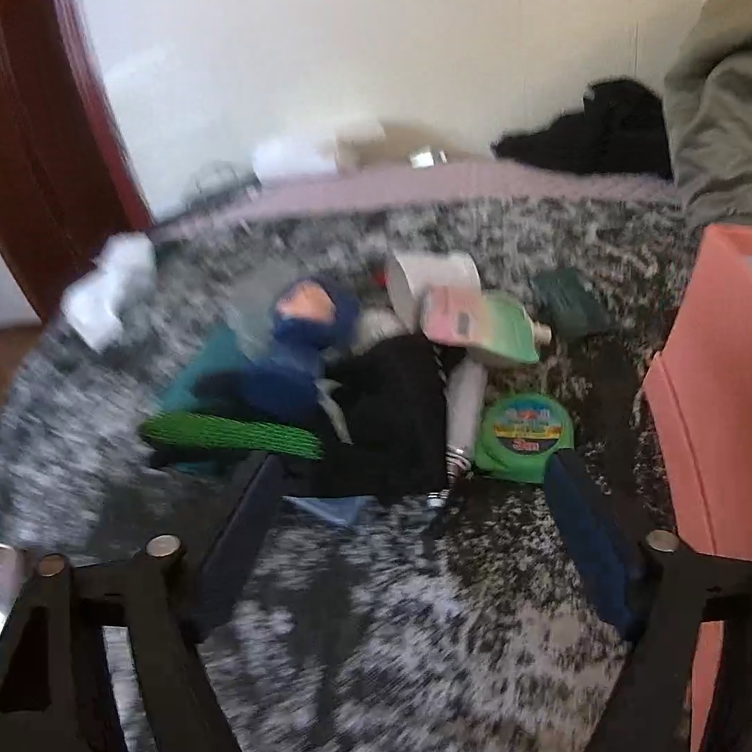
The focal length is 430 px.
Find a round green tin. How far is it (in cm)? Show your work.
Position in the image: (525, 428)
Edge pixels: (478, 430), (574, 445)
Apparent span = √((574 − 478)² + (445 − 430)²) = 97 px
True span ≈ 5.8 cm
Depth = focal length × true span ÷ apparent span = 430 × 5.8 ÷ 97 = 25.7 cm
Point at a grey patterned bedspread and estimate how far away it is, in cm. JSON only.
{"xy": [395, 625], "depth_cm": 18.5}
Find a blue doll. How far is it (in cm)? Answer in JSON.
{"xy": [311, 318], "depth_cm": 25.8}
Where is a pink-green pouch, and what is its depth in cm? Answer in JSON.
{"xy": [479, 325], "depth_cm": 27.2}
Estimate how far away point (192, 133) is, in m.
0.687
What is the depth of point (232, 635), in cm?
18.2
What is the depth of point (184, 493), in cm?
25.2
